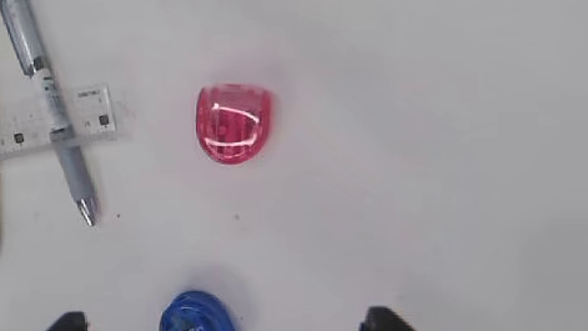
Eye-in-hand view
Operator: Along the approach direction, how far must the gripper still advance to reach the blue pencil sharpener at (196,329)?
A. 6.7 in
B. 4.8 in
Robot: A
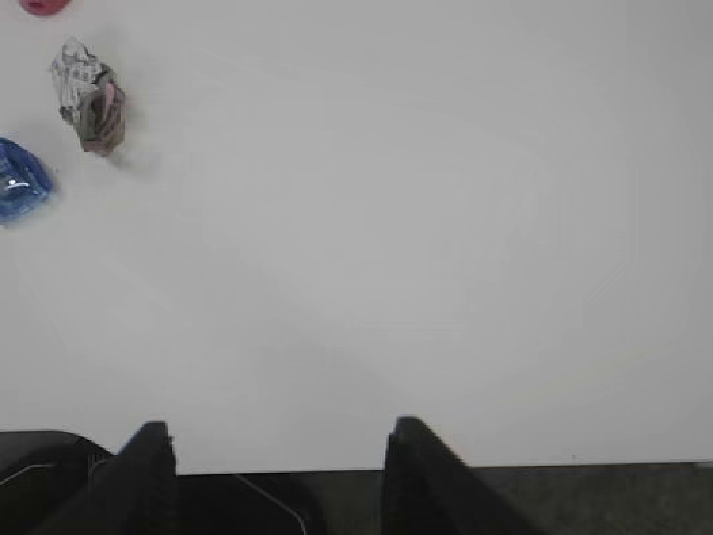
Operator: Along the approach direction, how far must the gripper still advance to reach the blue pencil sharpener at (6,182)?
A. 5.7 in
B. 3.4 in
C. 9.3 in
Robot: C
